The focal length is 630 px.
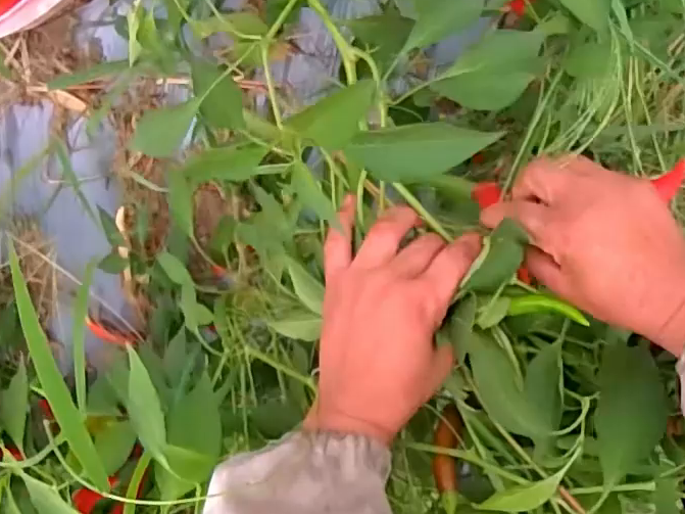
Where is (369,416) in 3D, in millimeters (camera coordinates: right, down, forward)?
(15, 94, 366)

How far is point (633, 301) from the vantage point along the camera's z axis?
1.058ft

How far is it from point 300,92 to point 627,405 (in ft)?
1.740

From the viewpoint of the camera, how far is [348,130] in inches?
11.73

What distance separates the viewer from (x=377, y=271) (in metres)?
0.379

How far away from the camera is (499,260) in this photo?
36.7cm

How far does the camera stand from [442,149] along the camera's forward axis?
0.997 ft

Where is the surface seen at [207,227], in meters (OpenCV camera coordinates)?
(-0.180, -0.044, 0.825)

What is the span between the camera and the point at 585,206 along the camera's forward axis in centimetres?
33.4

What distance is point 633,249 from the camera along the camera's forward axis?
32.3 centimetres

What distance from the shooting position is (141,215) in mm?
783

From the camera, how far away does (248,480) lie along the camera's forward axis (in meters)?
0.327

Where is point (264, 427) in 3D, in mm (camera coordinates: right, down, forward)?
(-67, 134, 498)
